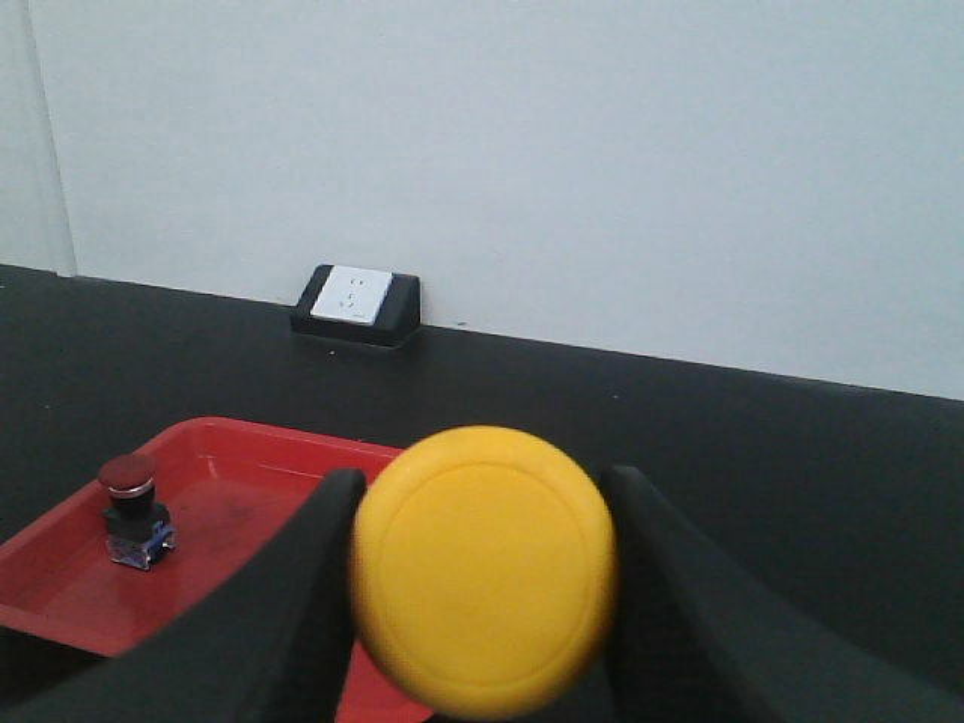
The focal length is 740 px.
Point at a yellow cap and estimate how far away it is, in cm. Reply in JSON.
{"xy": [484, 546], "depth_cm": 10.7}
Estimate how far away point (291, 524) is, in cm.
9.7
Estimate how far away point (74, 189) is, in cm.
111.3
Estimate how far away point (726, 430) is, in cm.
77.0
